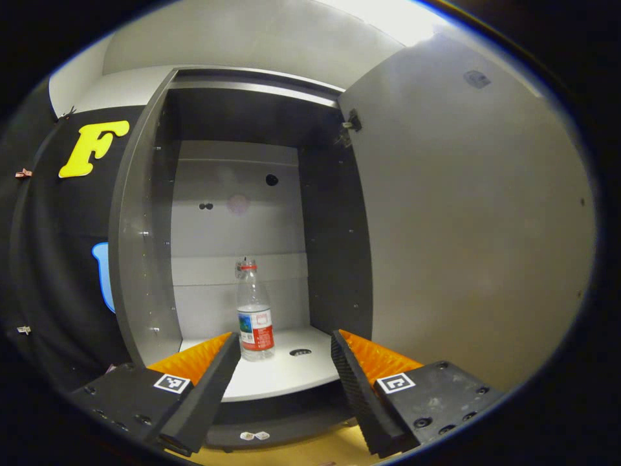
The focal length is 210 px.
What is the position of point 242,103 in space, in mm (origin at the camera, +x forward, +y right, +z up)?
(321, -124, 296)

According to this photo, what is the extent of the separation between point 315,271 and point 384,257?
0.789 feet

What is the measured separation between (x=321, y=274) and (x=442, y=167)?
0.374m

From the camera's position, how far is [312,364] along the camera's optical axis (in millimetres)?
301

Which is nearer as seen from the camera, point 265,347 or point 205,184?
point 265,347

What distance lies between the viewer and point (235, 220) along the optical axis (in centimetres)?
49.1

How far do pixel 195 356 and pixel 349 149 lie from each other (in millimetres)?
422

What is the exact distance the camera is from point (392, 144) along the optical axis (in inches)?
10.82

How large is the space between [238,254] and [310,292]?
0.727ft

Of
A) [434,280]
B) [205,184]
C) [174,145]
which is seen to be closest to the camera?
[434,280]

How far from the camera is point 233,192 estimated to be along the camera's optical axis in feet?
1.637

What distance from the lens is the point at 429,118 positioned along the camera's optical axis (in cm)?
20.4

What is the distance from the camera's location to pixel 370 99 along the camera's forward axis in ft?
0.963

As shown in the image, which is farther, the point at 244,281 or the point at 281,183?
the point at 281,183

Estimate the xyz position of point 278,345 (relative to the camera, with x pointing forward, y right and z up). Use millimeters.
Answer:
(393, -63, -283)

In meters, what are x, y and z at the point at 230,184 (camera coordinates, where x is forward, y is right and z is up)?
(0.497, -0.206, 0.145)

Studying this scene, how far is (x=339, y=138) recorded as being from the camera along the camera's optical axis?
0.398 meters

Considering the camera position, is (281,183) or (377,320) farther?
(281,183)

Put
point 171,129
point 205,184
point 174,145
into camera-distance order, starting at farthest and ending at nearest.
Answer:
point 205,184, point 174,145, point 171,129

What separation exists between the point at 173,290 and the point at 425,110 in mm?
622

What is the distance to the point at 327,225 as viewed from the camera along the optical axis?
0.468m

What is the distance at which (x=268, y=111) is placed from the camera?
1.218ft

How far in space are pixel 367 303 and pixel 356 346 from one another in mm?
237
